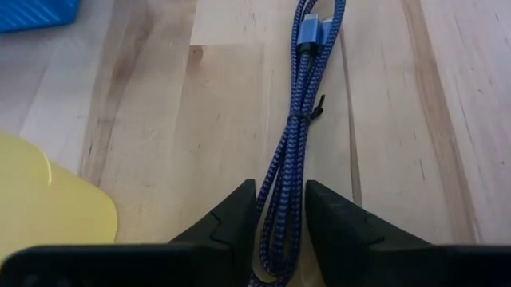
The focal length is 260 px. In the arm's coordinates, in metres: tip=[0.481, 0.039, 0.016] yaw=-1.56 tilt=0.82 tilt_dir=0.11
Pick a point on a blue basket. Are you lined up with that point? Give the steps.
Blue basket: at (25, 14)
Where the gripper would land if lowered vertically: (281, 191)
Error right in the picture ≈ -0.147 m
Error up in the picture ≈ 0.106 m
Picture right, in the arm's axes = (cos(yaw), sin(yaw)) = (cos(-1.56), sin(-1.56)) = (0.011, -1.000)
Picture up, in the arm's axes = (-sin(yaw), cos(yaw)) = (1.000, 0.011)
Move = error right * picture right + error up * picture up = -0.147 * (0.011, -1.000) + 0.106 * (1.000, 0.011) = (0.104, 0.148) m
New position = tip + move = (0.481, 0.039) + (0.104, 0.148) = (0.585, 0.187) m
Distance to move = sqrt(0.104^2 + 0.148^2) = 0.181 m
Lined up (within 0.02 m)? 0.181 >= 0.02, so no
